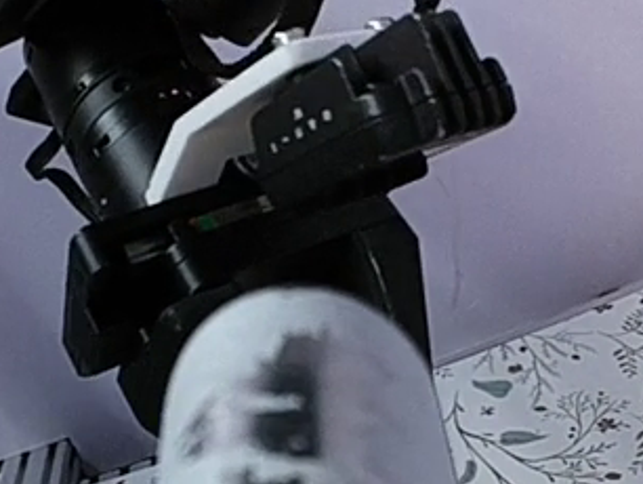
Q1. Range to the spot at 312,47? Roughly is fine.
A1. about 13 cm

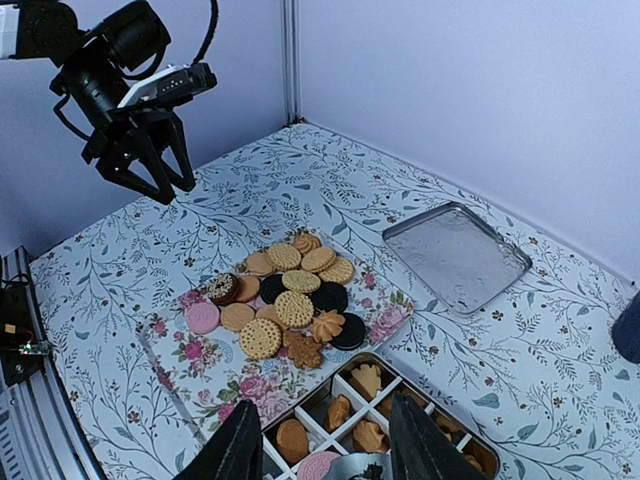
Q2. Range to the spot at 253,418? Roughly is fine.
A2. about 9 cm

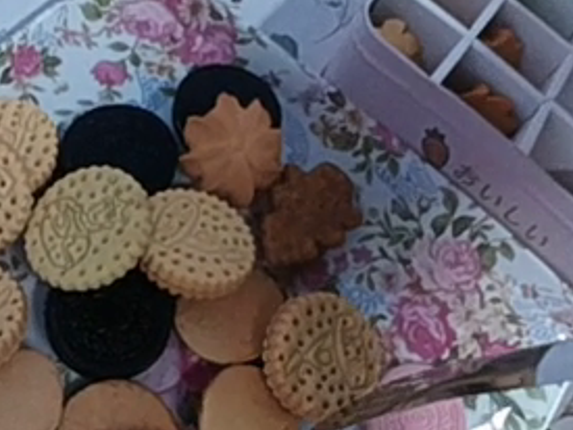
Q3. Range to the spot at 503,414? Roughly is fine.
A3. about 29 cm

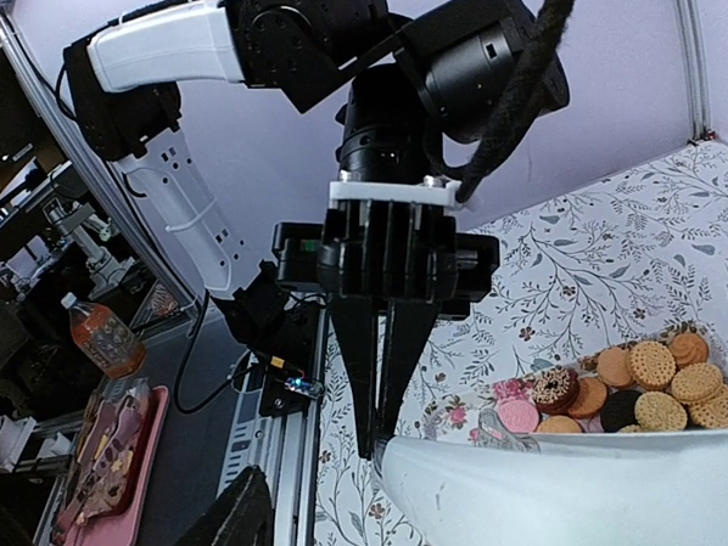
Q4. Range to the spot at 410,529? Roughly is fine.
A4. about 31 cm

